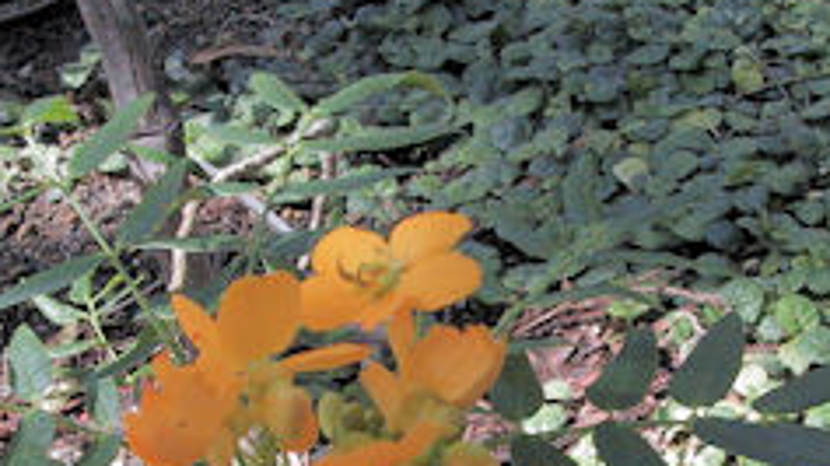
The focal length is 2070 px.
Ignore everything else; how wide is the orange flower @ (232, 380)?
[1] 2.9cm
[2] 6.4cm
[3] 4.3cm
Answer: 3
